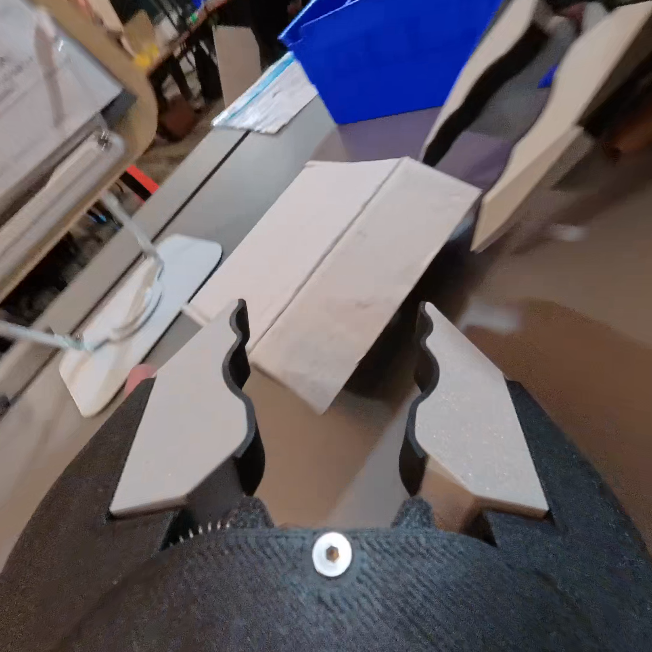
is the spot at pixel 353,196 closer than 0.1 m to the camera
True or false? false
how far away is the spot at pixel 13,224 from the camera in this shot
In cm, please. 23.7
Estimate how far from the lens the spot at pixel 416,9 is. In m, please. 0.260
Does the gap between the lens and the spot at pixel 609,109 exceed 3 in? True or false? true
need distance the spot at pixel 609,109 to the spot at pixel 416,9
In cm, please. 21.5
